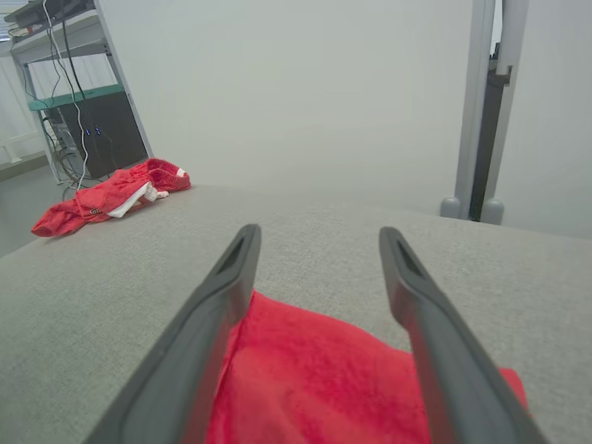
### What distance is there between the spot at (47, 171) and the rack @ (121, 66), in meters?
Around 2.433 meters.

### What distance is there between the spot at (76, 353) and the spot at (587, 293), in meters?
Around 0.419 meters.

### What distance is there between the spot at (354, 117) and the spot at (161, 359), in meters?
Around 0.686 meters.

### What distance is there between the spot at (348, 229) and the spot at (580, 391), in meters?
Around 0.245 meters.

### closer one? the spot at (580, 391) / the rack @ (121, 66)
the spot at (580, 391)

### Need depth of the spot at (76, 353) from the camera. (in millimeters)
Looks like 259 millimeters.

